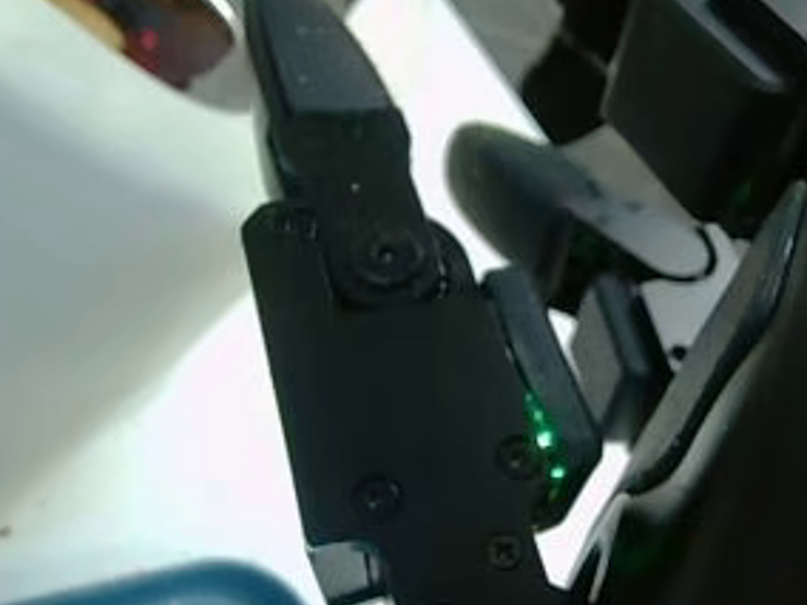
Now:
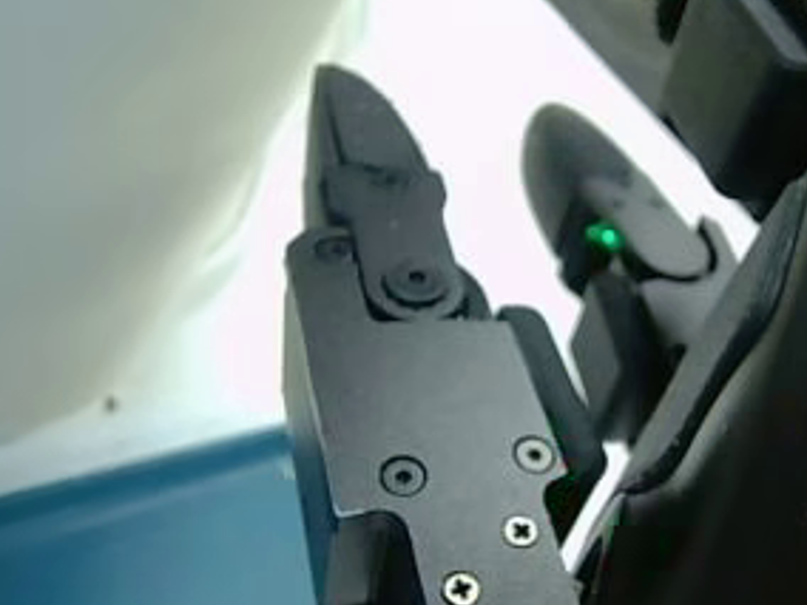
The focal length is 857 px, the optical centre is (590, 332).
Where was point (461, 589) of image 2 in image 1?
moved
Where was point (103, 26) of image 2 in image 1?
[57, 256]
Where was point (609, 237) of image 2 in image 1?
moved
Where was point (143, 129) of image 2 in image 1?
[83, 335]
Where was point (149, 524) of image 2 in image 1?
out of view
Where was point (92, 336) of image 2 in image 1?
out of view
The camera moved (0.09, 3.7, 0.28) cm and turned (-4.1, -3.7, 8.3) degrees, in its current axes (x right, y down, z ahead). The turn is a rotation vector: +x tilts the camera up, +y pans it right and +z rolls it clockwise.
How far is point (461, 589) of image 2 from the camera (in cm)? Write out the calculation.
Match in image 1: it moved, so can't triangulate
Depth ≈ 6.9 cm
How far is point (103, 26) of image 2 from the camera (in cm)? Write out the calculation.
Match in image 1: (57, 256)
Lens distortion: small
Without the rotation = (57, 256) rotated by (4.1, 3.7, -8.3) degrees = (119, 270)
Parallax in y = 270 − 26 = 244 px
Pixels from centre = 270 − 332 = -62 px
Depth = (focal length × move down − pixels from centre × move ahead) ÷ parallax = (857 × 3.7 − (-62) × 0.28) ÷ 244 = (3170.9 − (-17.36)) ÷ 244 = 3188.26 ÷ 244 = 13.1 cm
